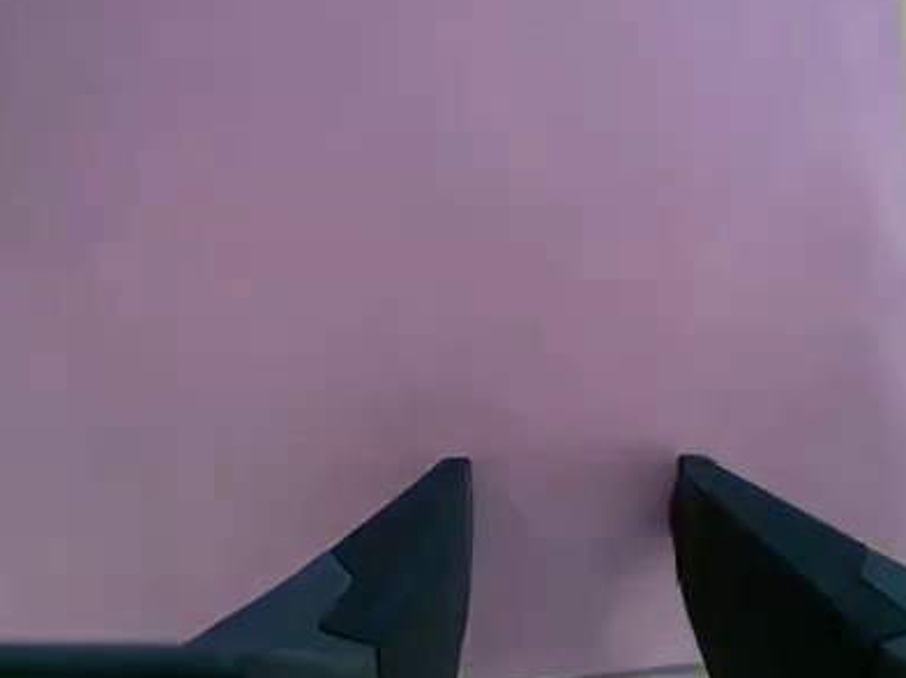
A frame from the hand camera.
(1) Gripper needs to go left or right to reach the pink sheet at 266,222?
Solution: left
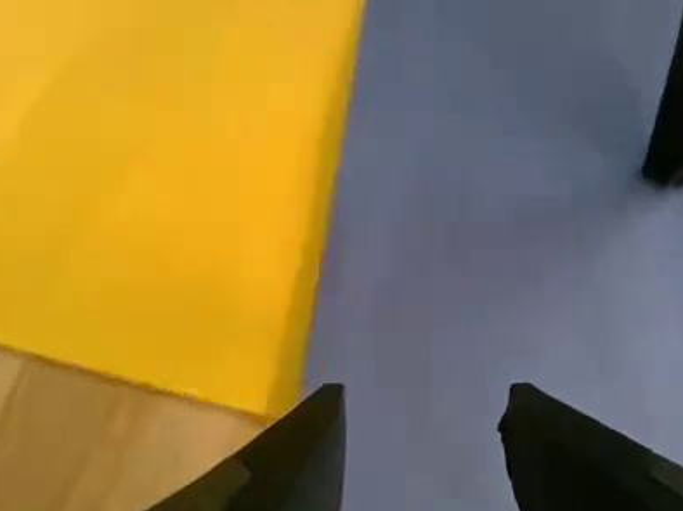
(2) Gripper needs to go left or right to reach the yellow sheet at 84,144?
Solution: left
